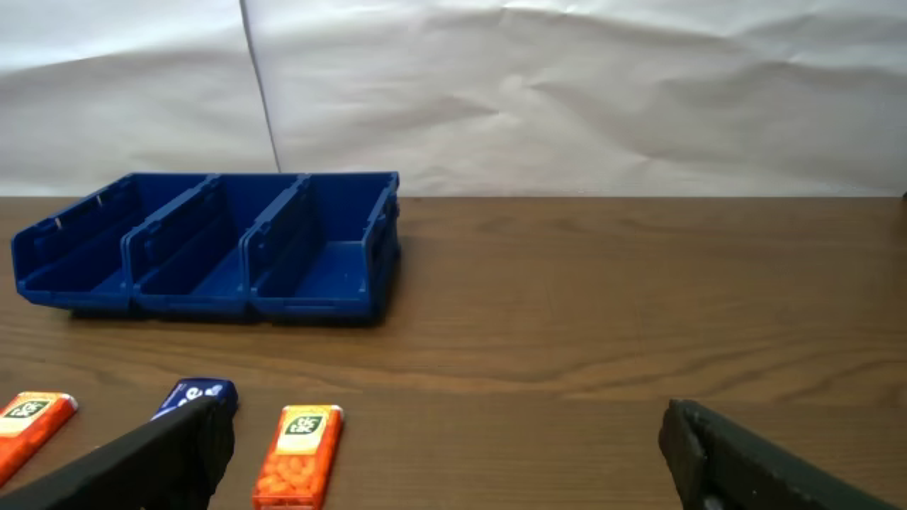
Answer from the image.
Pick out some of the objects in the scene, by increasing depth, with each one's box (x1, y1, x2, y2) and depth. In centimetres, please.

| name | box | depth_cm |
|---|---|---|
| orange tic tac box | [252, 405, 343, 510] | 25.3 |
| blue plastic bin | [13, 173, 400, 319] | 42.0 |

